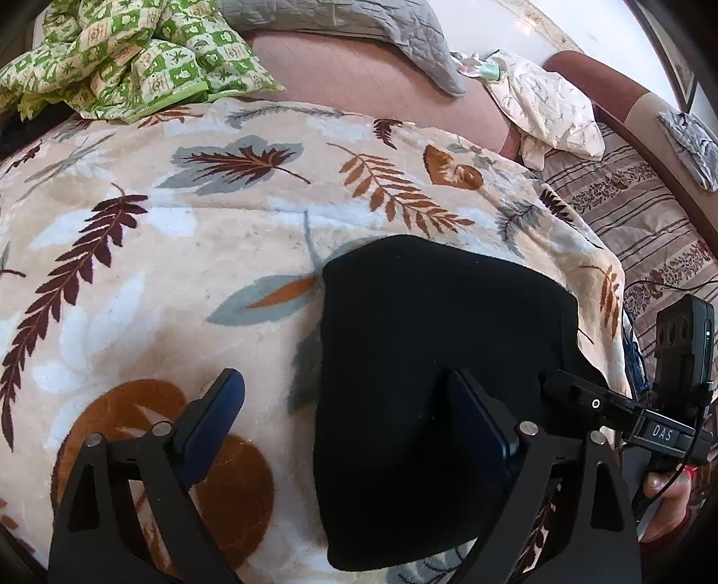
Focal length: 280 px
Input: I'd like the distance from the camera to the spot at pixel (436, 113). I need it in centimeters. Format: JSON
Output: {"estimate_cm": 49.1}
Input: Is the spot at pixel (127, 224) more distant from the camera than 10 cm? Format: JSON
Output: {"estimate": true}
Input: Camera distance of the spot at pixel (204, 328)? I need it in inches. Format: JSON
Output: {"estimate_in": 5.6}
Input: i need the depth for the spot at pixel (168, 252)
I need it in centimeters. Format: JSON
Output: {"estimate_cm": 16.3}
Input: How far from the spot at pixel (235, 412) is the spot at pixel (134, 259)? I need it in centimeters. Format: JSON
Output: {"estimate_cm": 13.2}
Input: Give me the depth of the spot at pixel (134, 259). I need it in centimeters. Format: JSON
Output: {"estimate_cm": 15.1}
